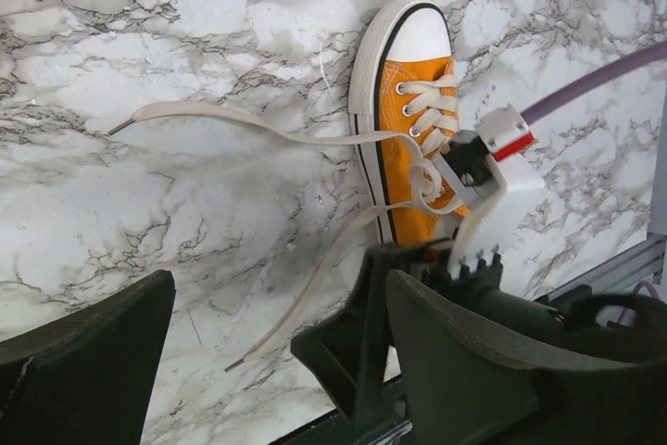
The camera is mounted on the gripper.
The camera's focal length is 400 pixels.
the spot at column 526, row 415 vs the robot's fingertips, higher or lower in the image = lower
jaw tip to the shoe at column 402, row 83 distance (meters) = 0.21
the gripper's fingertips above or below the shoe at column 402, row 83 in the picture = below
